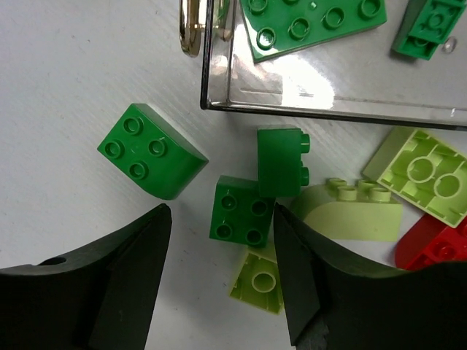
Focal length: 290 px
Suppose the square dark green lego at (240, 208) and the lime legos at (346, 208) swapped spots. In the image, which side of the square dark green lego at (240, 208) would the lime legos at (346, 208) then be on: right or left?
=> left
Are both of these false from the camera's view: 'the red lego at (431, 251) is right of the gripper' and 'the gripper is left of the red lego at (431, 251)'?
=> no
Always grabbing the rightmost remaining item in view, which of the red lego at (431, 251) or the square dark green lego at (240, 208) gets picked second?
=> the square dark green lego
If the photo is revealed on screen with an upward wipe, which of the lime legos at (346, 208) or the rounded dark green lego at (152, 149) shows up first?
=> the lime legos
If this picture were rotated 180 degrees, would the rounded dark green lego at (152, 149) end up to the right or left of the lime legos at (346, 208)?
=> right
